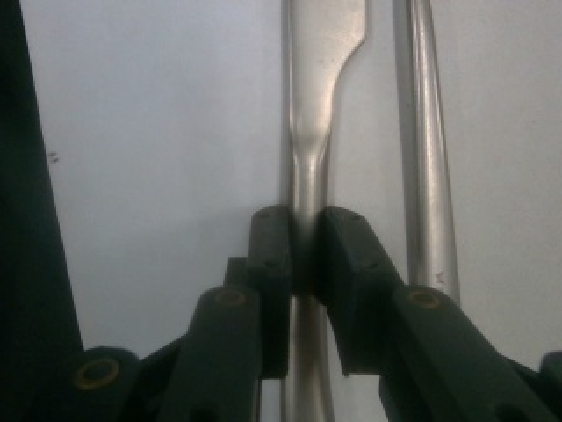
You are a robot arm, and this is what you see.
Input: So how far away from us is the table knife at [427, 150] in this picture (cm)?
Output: 10.8 cm.
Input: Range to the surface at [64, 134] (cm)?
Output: 10.5 cm.
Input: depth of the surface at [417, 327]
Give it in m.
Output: 0.061 m.
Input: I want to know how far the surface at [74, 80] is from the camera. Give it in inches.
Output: 4.1 in.
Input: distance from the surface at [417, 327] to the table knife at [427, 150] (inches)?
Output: 2.4 in.
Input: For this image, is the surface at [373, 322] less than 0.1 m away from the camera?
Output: Yep.
